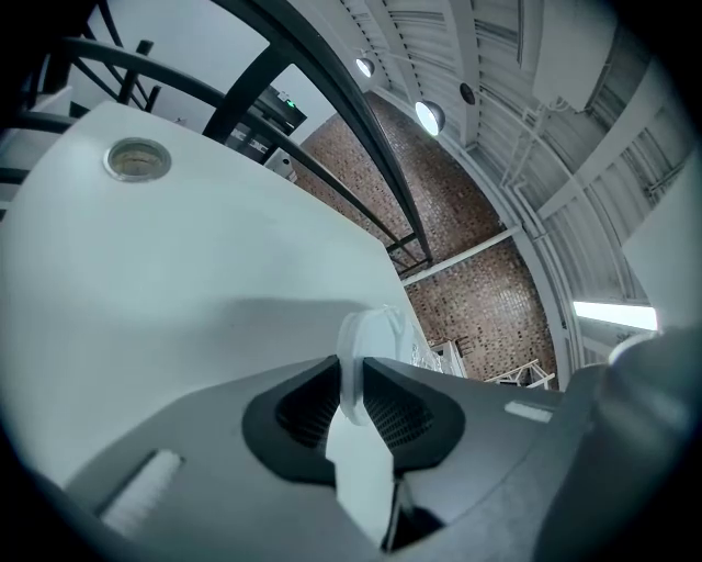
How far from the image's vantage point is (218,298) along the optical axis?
0.349 feet

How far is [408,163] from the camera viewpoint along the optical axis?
2952 mm

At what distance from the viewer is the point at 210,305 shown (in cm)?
9.8

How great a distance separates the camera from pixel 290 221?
8.62 inches

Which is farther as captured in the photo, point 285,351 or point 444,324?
point 444,324

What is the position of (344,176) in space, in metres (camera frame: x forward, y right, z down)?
(3.699, -0.140, -2.496)

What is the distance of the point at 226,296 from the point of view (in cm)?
11.2

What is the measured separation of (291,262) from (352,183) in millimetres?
4045

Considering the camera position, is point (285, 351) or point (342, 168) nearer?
point (285, 351)

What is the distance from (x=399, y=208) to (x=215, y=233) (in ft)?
11.047

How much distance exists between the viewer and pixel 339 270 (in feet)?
0.917

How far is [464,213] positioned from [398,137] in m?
2.346

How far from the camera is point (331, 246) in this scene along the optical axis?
0.953ft

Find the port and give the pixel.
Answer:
(137,160)

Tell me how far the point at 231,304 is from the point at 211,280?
0.082ft

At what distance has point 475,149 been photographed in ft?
7.618

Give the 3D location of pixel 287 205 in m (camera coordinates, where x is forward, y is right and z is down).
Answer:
(0.227, -0.093, -0.107)

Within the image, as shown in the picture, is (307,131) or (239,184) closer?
(239,184)
